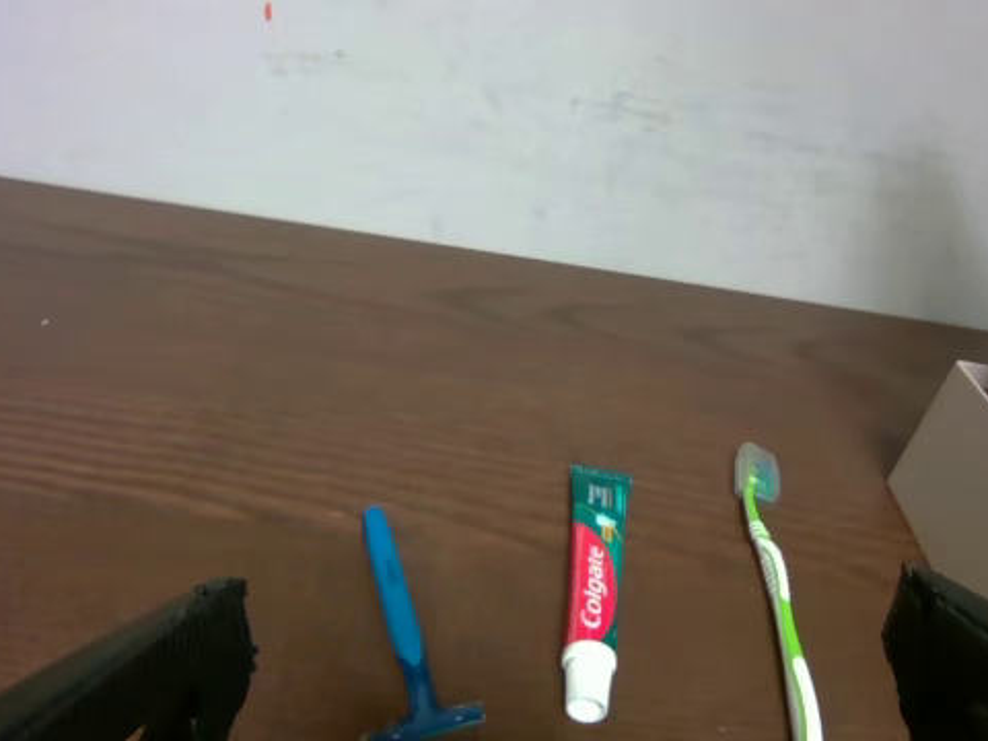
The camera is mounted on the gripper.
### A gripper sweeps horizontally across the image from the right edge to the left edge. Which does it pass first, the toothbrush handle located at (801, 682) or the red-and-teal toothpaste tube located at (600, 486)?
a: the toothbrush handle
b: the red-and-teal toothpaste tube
a: the toothbrush handle

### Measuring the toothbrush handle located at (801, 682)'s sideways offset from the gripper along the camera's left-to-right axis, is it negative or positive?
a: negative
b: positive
b: positive

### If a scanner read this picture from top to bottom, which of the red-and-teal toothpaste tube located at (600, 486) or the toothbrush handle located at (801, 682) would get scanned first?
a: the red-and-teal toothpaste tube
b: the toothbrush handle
a: the red-and-teal toothpaste tube

